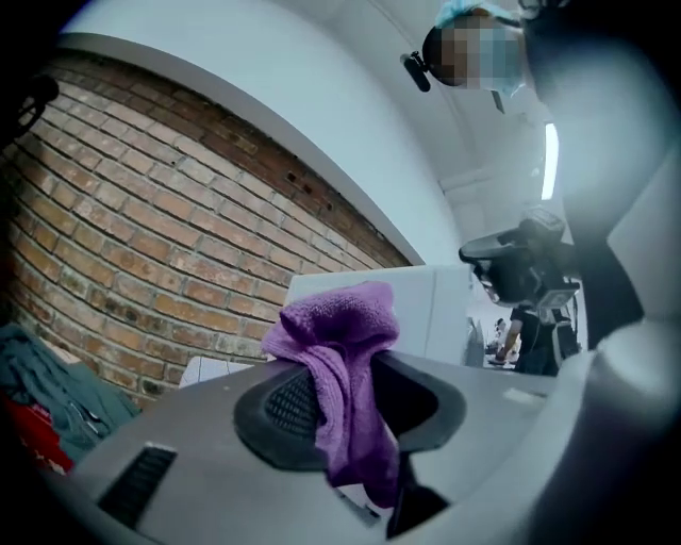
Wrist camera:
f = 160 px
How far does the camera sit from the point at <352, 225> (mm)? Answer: 749 mm
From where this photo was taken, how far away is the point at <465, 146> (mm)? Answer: 1405 mm
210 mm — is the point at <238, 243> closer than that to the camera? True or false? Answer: False
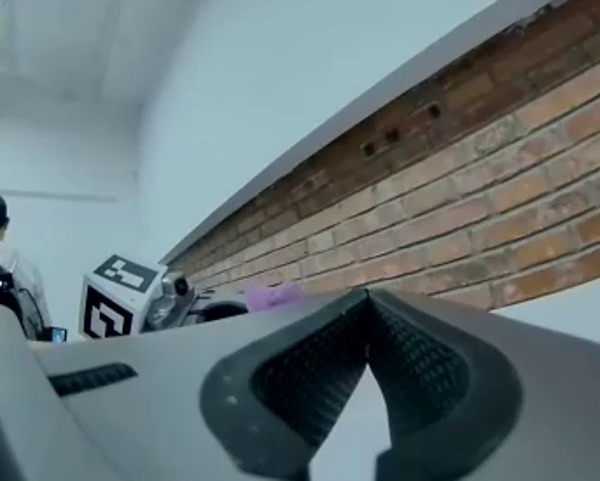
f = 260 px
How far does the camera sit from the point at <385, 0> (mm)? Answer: 364 mm
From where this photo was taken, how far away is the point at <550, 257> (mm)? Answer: 352 mm
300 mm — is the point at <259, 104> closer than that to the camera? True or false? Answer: False
